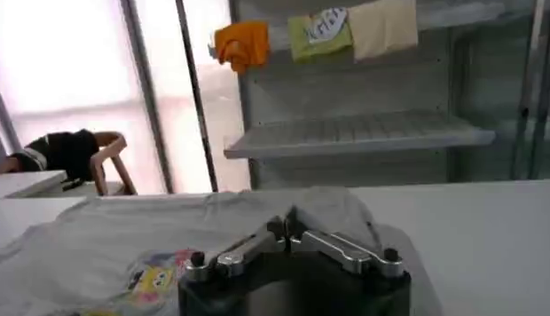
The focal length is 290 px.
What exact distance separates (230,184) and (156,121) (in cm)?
61.4

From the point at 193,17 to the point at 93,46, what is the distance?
0.719 metres

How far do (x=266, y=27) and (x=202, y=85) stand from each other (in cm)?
82.4

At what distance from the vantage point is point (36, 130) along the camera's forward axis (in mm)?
2077

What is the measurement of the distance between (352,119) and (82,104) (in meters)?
1.772

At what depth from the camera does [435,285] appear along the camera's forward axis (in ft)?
0.871

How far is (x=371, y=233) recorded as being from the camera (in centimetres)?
35.4

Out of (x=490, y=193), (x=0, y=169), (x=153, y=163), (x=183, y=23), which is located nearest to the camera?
(x=490, y=193)

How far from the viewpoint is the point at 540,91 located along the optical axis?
0.754m

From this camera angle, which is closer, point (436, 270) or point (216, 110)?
point (436, 270)

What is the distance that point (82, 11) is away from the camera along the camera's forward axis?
1.732 meters

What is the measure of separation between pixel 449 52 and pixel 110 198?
4.335ft

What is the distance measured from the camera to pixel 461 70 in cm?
116.5

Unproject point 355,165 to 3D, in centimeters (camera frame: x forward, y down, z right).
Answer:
(136.3, 3.6, 37.8)

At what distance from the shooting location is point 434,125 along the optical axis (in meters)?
1.058

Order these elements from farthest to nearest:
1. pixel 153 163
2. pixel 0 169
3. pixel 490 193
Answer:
pixel 153 163 → pixel 0 169 → pixel 490 193

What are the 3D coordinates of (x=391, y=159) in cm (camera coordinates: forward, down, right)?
(132.2, 0.6, 53.5)

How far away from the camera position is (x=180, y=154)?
187.5cm

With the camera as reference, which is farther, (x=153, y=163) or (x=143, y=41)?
(x=153, y=163)

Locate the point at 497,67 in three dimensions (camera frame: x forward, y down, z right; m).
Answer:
(1.077, -0.338, 0.836)

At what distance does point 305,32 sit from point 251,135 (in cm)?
50.0

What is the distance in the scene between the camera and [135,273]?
1.097ft
